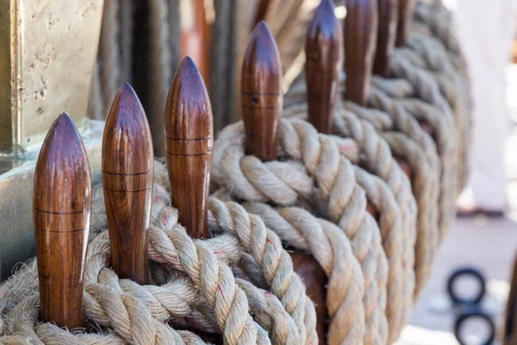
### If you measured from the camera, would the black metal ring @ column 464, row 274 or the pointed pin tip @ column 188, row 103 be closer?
The pointed pin tip

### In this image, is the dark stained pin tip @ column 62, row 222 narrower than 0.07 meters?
Yes

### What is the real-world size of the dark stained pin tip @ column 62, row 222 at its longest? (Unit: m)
0.16 meters

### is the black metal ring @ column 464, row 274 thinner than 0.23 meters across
Yes

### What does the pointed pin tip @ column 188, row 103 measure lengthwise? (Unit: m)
0.07 meters

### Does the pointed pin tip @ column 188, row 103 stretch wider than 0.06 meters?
No

